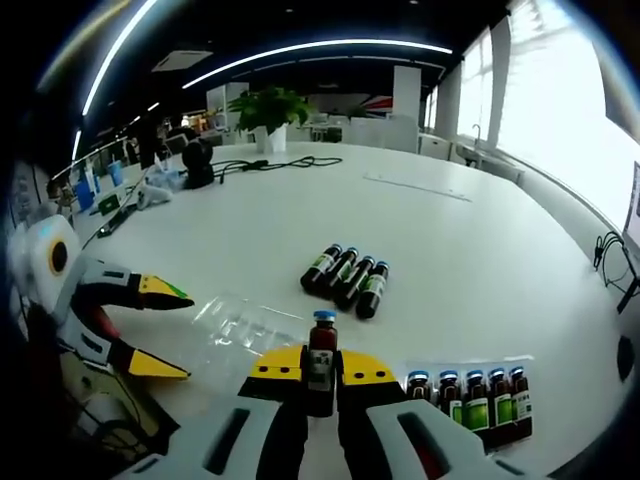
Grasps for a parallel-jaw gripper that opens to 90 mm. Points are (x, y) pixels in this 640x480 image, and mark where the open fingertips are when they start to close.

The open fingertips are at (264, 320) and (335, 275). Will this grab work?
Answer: No

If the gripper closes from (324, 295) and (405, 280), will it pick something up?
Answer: No

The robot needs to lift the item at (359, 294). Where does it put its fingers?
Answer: [[333, 309], [362, 254]]

